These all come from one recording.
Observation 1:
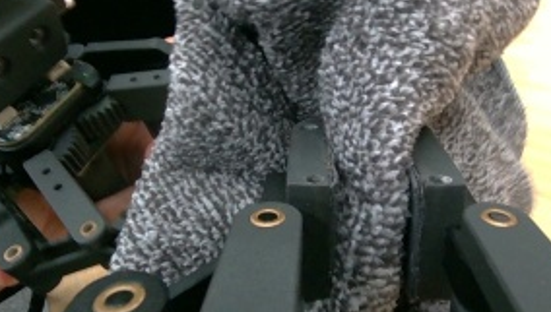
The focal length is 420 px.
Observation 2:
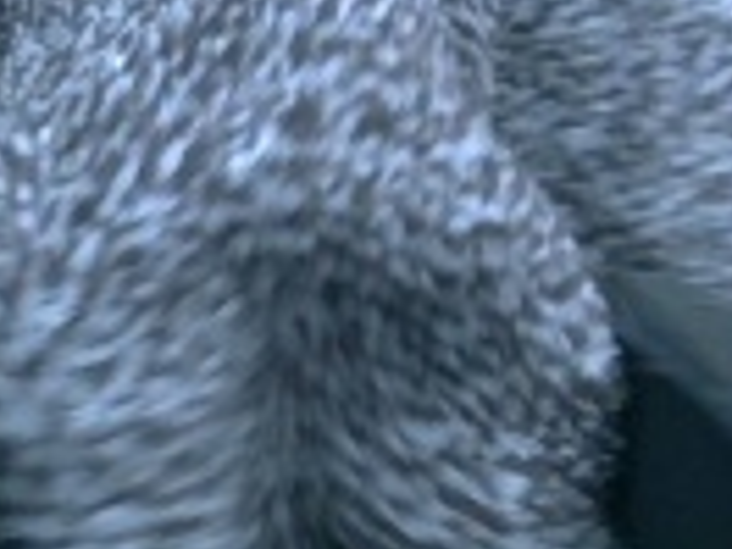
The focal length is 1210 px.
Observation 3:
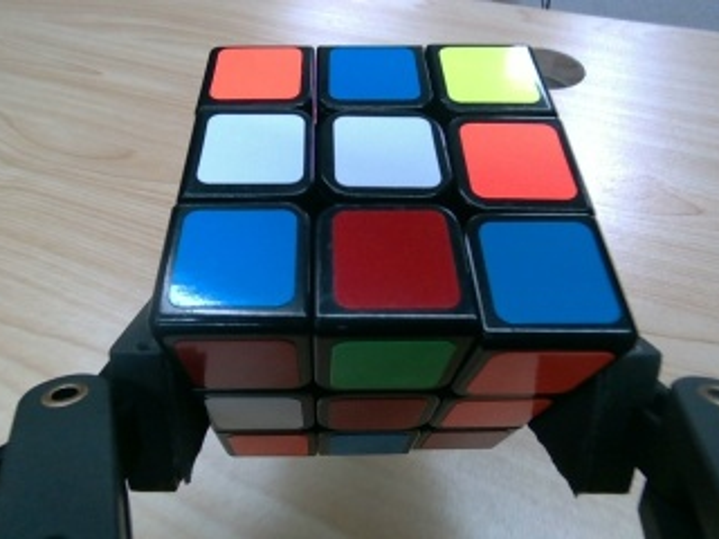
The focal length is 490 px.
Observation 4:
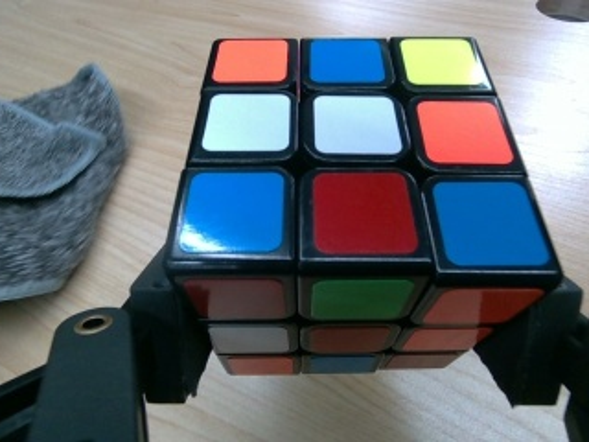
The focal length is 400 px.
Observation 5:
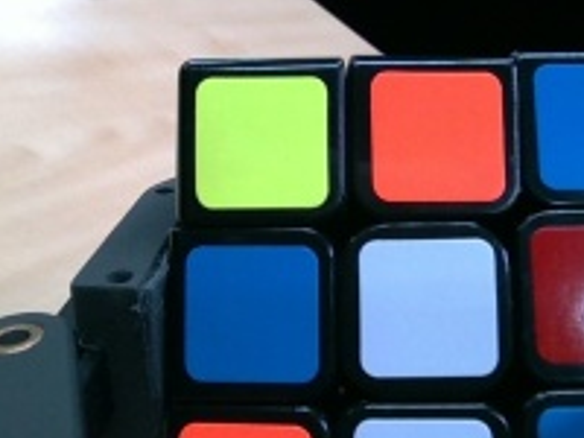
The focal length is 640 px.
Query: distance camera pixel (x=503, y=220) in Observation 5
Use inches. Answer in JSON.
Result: {"value_in": 3.1}
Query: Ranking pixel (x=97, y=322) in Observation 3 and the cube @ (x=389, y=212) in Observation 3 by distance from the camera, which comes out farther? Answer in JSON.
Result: {"value": "pixel (x=97, y=322) in Observation 3"}
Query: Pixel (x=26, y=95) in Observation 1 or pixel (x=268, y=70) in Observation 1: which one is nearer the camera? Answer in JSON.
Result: {"value": "pixel (x=268, y=70) in Observation 1"}
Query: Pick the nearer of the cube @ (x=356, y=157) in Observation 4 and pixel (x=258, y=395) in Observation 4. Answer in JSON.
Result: {"value": "cube @ (x=356, y=157) in Observation 4"}
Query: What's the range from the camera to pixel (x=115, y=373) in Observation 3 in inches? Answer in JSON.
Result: {"value_in": 2.6}
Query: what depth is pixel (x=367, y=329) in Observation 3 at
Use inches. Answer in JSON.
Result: {"value_in": 2.3}
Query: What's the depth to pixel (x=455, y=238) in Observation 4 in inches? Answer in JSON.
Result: {"value_in": 2.4}
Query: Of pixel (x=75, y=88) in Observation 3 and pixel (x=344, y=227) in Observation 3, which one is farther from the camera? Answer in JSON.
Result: {"value": "pixel (x=75, y=88) in Observation 3"}
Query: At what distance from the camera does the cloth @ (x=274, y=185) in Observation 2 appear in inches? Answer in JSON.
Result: {"value_in": 3.2}
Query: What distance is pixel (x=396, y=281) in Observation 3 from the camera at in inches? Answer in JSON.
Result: {"value_in": 2.5}
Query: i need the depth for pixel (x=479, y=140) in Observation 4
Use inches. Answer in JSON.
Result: {"value_in": 2.8}
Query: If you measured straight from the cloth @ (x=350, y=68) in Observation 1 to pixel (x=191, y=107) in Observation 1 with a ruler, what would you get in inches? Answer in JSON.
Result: {"value_in": 1.4}
